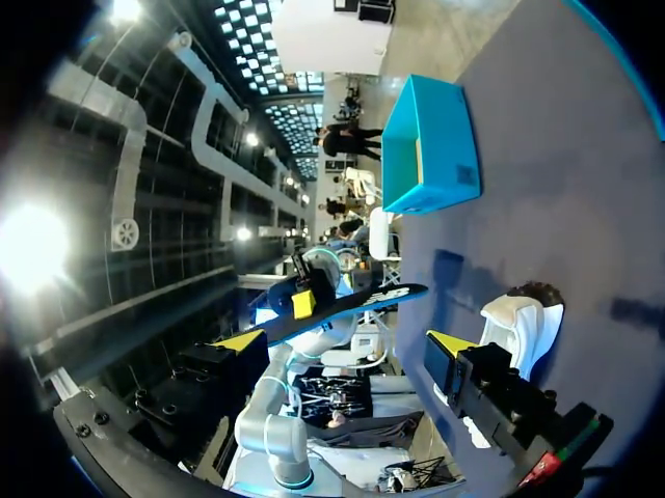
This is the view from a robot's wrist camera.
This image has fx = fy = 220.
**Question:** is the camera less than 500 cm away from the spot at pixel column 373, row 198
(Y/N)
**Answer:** Y

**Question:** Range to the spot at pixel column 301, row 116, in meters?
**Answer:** 6.40 m

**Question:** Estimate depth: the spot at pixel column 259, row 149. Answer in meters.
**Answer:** 6.77 m

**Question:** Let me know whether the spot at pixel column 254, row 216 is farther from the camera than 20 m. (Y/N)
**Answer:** N

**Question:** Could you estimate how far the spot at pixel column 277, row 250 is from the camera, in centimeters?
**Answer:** 733 cm

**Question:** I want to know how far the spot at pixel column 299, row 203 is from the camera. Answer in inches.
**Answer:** 303 in

